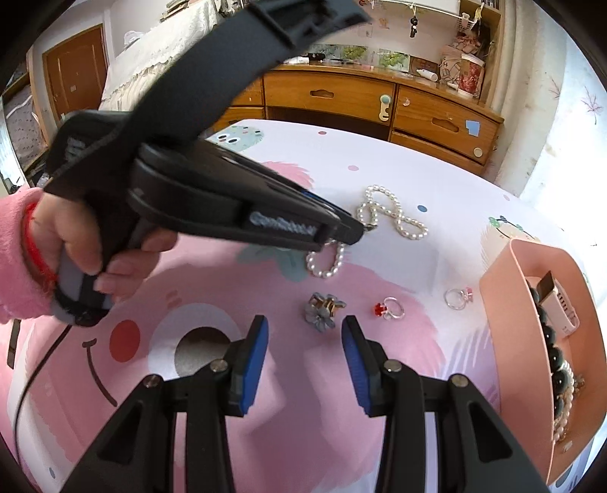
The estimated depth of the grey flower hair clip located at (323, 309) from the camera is 13 cm.
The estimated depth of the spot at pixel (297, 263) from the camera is 16 cm.
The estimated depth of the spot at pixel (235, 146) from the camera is 29 cm.
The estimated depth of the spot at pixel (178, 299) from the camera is 15 cm.
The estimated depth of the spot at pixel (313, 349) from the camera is 13 cm.
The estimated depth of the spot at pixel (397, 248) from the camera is 17 cm.
